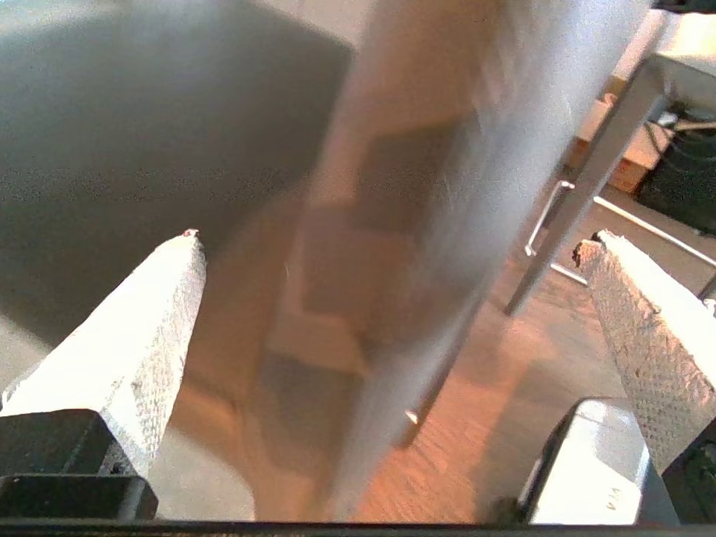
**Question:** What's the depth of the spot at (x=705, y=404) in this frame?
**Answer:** 8.0 cm or so.

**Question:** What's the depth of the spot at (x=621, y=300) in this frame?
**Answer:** 10.9 cm or so.

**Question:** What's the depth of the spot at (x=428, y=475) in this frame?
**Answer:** 80.7 cm or so.

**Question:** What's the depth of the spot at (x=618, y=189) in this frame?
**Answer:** 155.7 cm or so.

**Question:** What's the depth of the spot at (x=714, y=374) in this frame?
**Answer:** 8.1 cm or so.

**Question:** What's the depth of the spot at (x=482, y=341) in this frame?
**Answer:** 104.4 cm or so.

